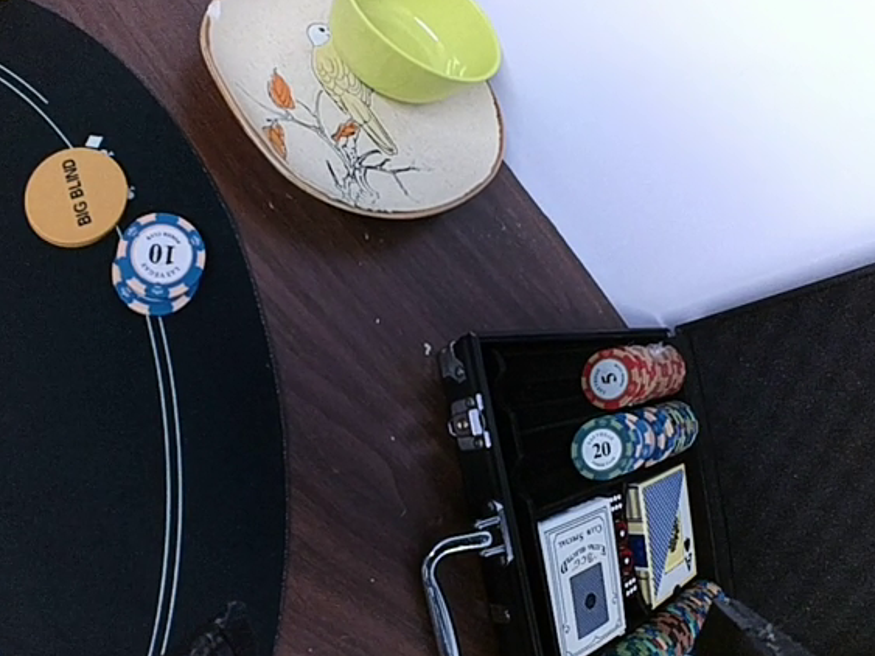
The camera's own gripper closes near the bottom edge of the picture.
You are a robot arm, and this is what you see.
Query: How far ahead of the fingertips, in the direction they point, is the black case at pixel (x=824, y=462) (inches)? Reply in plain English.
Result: The axial distance from the jaws to the black case is 7.8 inches.
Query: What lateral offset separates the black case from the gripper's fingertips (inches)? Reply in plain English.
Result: The left/right gap between the gripper fingers and the black case measures 9.7 inches right.
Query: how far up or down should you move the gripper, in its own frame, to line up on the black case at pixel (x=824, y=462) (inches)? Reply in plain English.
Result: The up/down move of the end effector in its own frame that lines it up with the black case at pixel (x=824, y=462) is 4.1 inches down.
